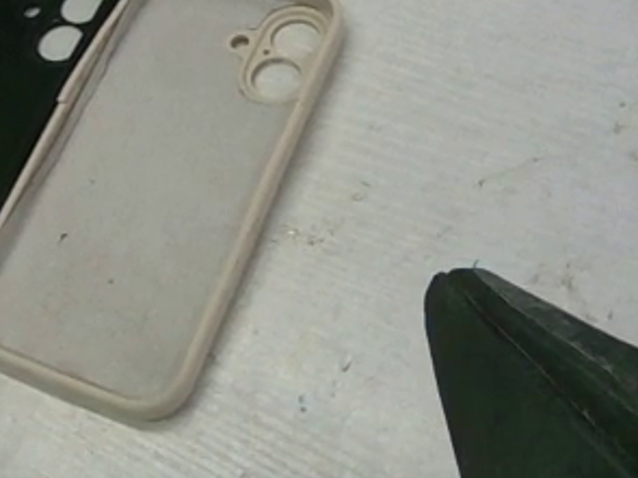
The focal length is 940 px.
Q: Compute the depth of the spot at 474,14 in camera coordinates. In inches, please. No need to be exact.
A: Around 12 in.
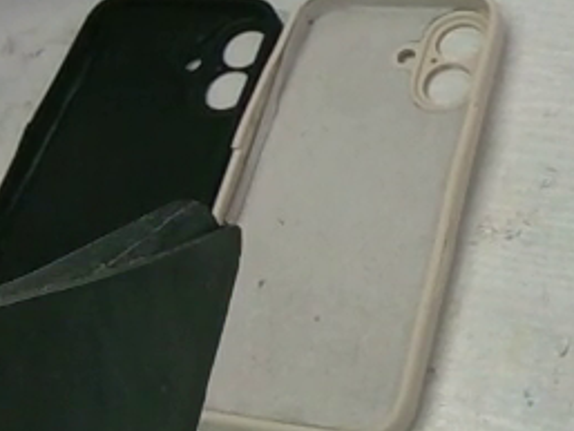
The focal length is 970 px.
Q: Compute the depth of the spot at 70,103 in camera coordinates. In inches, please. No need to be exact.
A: Around 14 in.
